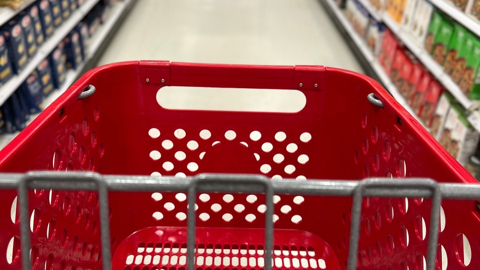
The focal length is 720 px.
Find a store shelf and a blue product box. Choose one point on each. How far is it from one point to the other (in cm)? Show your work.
Store shelf: pixel (429, 63), depth ≈ 314.8 cm
Blue product box: pixel (16, 45), depth ≈ 292.6 cm
Difference across the image ≈ 174.5 cm
Depth difference = 314.8 - 292.6 = 22.2 cm
Distance = sqrt(difference across the image^2 + depth difference^2) = sqrt(174.5^2 + 22.2^2) = 175.9 cm
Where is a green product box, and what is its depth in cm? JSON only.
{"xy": [463, 57], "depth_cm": 287.0}
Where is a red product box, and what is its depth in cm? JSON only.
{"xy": [430, 102], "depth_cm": 319.8}
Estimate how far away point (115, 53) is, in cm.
415.0
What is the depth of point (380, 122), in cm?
198.4
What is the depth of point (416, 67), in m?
3.329
